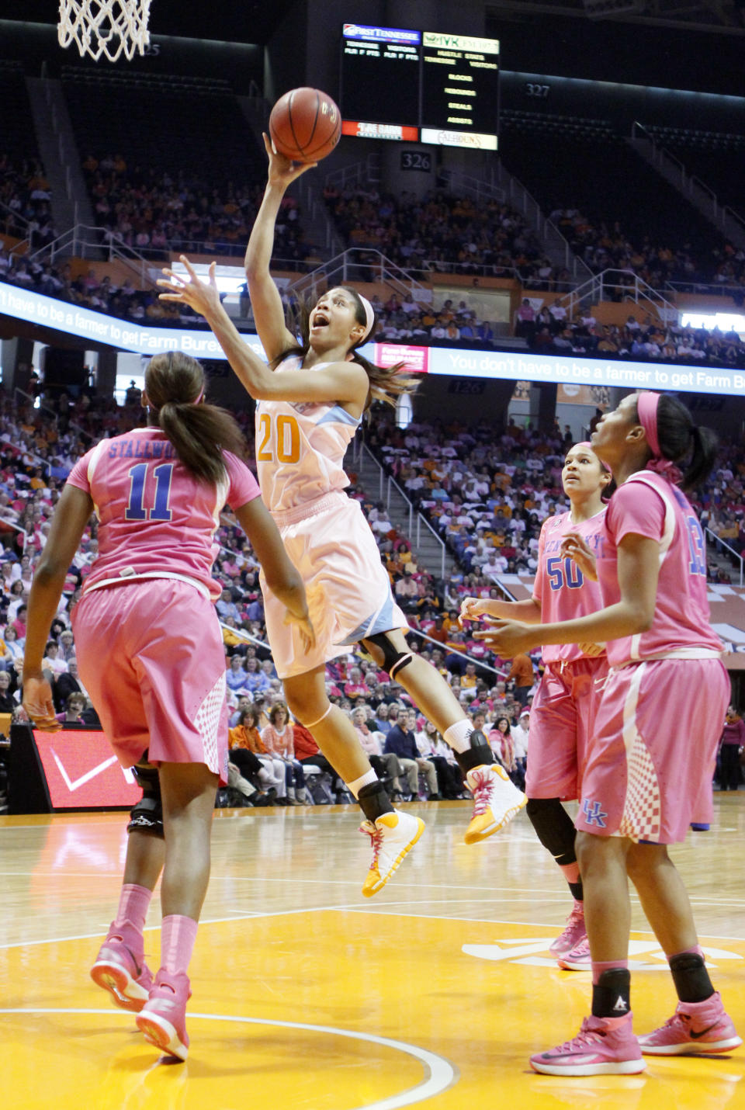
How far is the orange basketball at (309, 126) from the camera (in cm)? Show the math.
Opposite edges: (306, 87), (306, 164)
True span ≈ 29.5 cm
Apparent span = 164 - 87 = 77 px
Focal length ≈ 1220 px
Depth = focal length * true span / apparent span = 1220 * 29.5 / 77 = 467.4 cm
